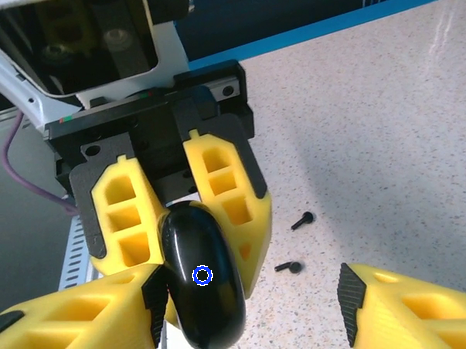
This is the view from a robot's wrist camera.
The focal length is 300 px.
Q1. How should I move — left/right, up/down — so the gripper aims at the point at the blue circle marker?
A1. left 14 mm, up 7 mm

